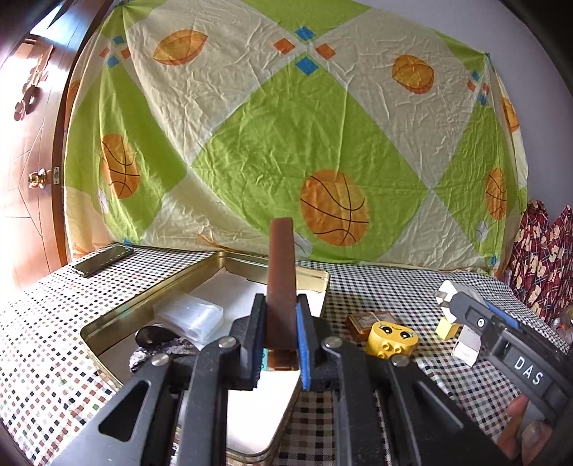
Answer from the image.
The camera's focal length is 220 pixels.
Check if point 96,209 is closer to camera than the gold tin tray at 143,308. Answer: no
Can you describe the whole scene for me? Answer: A table with a black-and-white checkered covering holds a shallow tray and several small objects, including a yellow block with a face. Black robotic gripper parts reach in from the bottom and right, and a tall brown object stands in the middle. Behind the table hangs a green and white quilt decorated with basketballs, with a wooden door to the left.
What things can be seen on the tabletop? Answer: A tray, a dark phone-like object, a yellow face block, and some small blocks
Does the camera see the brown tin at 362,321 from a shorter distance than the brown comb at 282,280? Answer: no
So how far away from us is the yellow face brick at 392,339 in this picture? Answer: approximately 20.9 centimetres
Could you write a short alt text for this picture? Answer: A black gripper holds a long brown object upright over a tray on a checkered table, with a patterned quilt hanging behind.
